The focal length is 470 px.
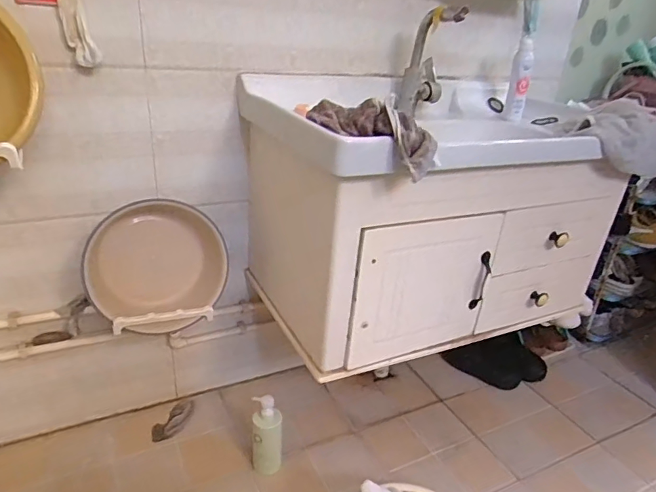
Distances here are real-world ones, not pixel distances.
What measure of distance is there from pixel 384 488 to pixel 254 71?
91.1 cm

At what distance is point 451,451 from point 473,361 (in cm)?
42.4

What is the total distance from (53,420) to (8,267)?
0.460m

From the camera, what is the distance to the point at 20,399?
1.137m

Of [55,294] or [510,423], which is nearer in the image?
[55,294]

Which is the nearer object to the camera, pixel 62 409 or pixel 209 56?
pixel 209 56

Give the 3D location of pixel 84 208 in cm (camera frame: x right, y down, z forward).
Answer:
(-52.7, -7.9, 101.4)

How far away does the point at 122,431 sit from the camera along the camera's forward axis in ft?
3.979

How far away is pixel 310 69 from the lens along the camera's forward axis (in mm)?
1103

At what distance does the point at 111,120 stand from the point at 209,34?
10.50 inches

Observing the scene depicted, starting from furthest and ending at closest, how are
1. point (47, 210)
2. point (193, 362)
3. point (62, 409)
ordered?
point (193, 362), point (62, 409), point (47, 210)

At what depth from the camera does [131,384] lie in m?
1.266

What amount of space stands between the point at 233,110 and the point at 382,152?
1.604ft

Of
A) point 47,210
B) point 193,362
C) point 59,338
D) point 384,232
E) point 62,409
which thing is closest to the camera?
point 384,232

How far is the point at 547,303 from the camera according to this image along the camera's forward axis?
1113mm

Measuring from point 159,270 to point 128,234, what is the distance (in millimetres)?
106

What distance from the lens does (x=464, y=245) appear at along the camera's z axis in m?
0.931

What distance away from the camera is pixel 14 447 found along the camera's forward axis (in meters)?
1.150

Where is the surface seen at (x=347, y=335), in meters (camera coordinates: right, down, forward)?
(0.037, 0.171, 0.884)

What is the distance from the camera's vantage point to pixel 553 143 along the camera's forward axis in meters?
1.035

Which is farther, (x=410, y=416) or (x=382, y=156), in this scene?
(x=410, y=416)

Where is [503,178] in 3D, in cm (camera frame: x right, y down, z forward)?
(38.4, -14.7, 103.8)

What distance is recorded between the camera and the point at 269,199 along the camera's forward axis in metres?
0.995
